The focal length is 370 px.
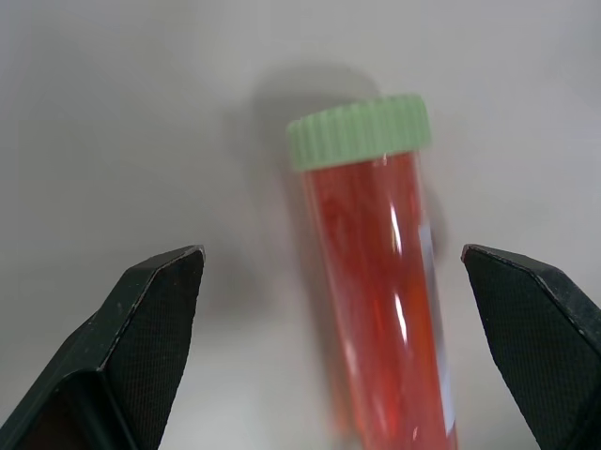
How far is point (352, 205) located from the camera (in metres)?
0.090

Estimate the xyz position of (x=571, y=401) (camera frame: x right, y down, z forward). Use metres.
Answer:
(0.045, 0.030, 0.062)

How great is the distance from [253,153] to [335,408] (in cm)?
8.6

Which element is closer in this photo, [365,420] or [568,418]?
[568,418]

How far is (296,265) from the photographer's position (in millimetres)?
113

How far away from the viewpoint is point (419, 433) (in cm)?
10.2

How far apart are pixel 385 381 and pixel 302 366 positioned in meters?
0.029

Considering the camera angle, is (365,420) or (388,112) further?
(365,420)

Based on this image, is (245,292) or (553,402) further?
(245,292)

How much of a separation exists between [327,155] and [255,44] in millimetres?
40

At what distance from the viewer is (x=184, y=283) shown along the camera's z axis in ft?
0.281

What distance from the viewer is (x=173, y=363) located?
0.077 metres

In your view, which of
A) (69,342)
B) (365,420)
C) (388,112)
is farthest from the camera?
(365,420)

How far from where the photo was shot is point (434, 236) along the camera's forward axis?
112 millimetres

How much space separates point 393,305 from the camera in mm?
94

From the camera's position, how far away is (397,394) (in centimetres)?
10.0

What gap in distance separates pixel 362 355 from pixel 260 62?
0.085 metres

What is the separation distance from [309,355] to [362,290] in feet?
0.118

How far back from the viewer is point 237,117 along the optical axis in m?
0.104

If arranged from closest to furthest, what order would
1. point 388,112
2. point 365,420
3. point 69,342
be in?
point 69,342, point 388,112, point 365,420

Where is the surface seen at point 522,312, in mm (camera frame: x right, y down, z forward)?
(45, 18, 75)

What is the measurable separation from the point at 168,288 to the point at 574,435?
7.7cm

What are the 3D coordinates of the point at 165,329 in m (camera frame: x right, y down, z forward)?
(-0.027, 0.021, 0.074)
